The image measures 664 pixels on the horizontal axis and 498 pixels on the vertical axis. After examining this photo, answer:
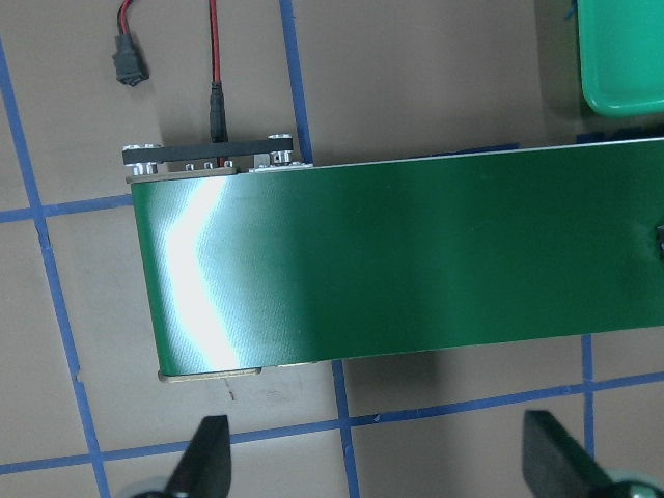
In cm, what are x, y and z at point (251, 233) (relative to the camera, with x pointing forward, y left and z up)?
(35.4, 6.1, 1.2)

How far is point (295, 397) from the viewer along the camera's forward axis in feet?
1.505

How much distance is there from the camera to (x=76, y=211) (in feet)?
1.371

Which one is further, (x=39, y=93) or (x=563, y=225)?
(x=39, y=93)

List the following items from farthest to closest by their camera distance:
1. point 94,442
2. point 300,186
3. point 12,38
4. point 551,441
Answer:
point 94,442
point 12,38
point 300,186
point 551,441

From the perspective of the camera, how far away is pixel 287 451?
18.46 inches

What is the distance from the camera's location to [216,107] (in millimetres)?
402

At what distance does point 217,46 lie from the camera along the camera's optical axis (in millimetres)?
397

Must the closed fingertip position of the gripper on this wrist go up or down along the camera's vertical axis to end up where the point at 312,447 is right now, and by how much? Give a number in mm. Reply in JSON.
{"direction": "down", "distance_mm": 135}

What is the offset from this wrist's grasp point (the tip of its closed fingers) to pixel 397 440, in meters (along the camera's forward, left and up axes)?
(0.311, -0.049, -0.128)

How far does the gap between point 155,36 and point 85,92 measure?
0.075m

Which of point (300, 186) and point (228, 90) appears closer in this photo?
point (300, 186)

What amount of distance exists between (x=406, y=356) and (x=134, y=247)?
0.267 metres

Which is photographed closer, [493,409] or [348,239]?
[348,239]

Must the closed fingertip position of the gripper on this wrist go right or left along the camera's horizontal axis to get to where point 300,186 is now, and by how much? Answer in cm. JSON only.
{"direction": "left", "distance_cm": 3.8}

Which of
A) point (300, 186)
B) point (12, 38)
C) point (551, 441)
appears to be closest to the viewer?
point (551, 441)

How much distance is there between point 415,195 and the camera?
35.5 cm

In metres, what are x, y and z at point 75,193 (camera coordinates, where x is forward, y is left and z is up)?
(0.415, 0.224, 0.050)

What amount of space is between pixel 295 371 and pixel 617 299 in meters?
0.281

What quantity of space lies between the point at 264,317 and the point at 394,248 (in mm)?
112

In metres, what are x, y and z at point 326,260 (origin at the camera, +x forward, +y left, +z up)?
(0.360, 0.006, -0.008)

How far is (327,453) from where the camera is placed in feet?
1.546

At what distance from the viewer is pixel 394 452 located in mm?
473

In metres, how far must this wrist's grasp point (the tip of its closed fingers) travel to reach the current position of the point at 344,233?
0.209

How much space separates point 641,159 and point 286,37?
0.961 ft

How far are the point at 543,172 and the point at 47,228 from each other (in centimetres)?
41.2

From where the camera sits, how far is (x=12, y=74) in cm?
39.5
